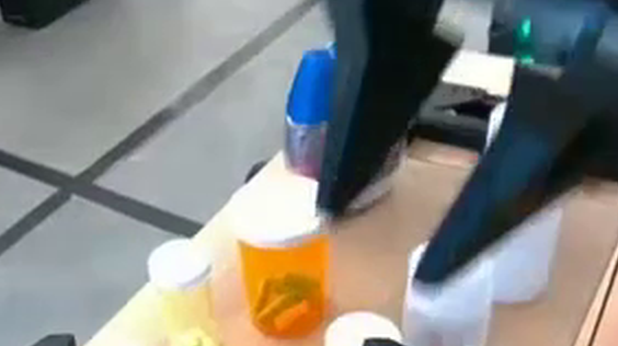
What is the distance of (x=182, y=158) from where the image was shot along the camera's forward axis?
2.240m

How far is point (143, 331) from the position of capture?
346 millimetres

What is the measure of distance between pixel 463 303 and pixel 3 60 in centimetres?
301.9

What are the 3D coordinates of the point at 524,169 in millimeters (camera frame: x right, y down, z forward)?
(61, 0, 224)

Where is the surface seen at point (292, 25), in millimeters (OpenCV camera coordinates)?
(-82, -589, 2973)

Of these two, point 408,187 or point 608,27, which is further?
point 408,187

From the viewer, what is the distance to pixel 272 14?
3.087 meters

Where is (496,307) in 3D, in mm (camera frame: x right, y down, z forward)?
(86, 64, 352)

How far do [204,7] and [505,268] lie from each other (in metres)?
2.991

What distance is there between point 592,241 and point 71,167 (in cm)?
205.4

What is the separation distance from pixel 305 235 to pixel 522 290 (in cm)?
11.4

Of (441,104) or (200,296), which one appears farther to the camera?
(441,104)

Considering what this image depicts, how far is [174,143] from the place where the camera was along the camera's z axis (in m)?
2.317

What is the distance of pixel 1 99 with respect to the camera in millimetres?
2641

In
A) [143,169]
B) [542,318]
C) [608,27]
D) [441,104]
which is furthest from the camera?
[143,169]

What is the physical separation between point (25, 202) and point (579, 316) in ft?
6.602

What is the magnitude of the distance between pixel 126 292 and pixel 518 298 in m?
1.522

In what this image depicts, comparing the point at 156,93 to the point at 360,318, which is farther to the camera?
the point at 156,93

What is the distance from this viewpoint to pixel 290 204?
0.317 metres

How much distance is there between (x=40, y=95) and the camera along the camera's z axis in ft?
8.693

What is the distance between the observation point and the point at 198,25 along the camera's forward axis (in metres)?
3.042

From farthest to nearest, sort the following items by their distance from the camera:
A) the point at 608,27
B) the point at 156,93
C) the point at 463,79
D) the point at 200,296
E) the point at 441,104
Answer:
the point at 156,93, the point at 463,79, the point at 441,104, the point at 200,296, the point at 608,27

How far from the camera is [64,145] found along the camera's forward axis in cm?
234.3
